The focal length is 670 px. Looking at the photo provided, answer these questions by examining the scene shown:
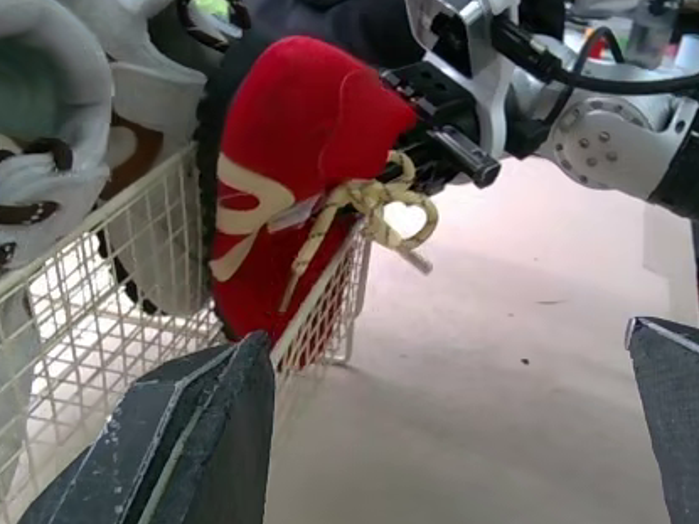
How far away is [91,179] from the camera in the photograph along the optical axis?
194 millimetres

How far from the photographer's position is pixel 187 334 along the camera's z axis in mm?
354

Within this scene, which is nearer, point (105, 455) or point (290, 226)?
point (105, 455)

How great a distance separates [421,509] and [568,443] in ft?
0.304

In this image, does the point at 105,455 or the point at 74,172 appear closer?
the point at 105,455

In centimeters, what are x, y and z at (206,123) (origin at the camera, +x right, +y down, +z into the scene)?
(-5.3, -5.2, 25.8)

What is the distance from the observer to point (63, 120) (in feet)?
0.642

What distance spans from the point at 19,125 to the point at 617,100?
0.842 ft

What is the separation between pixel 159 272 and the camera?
290mm

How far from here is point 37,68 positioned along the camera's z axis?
187mm

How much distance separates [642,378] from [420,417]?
0.254m

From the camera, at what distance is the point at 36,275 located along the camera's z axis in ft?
0.637

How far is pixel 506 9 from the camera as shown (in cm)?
27.9

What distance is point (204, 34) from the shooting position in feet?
0.851

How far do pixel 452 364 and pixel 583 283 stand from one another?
0.152 metres

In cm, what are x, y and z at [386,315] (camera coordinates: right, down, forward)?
(2.5, 3.5, 42.5)

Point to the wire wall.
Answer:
(332,300)

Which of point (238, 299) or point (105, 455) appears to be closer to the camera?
point (105, 455)
